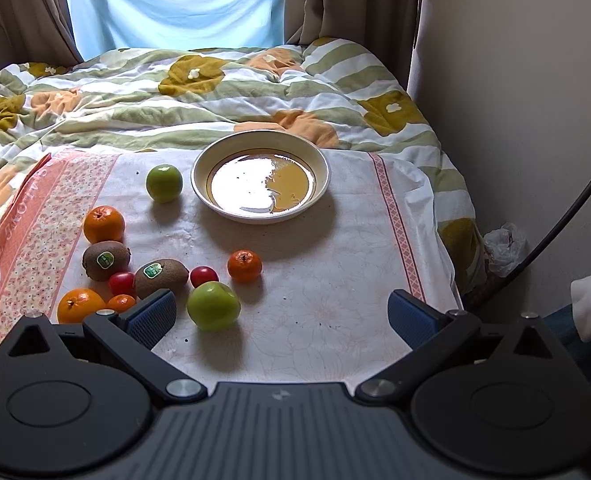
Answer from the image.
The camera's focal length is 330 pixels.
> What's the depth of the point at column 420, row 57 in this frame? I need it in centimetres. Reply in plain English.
In this image, the depth of the point at column 420, row 57 is roughly 126.8 cm.
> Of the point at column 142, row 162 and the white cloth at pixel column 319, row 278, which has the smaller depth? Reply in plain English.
Between the point at column 142, row 162 and the white cloth at pixel column 319, row 278, the one closer to the camera is the white cloth at pixel column 319, row 278.
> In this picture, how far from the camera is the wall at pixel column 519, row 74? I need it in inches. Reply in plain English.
The z-distance from the camera to the wall at pixel column 519, row 74 is 27.2 in.
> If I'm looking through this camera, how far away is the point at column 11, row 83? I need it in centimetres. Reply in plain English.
Measured from the camera, the point at column 11, row 83 is 93.2 cm away.
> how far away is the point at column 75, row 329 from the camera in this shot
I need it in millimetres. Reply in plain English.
From the lens, the point at column 75, row 329 is about 77 mm away.
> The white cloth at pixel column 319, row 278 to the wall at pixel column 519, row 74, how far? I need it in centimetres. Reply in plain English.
The real-world distance between the white cloth at pixel column 319, row 278 and the wall at pixel column 519, row 74 is approximately 84.3 cm.
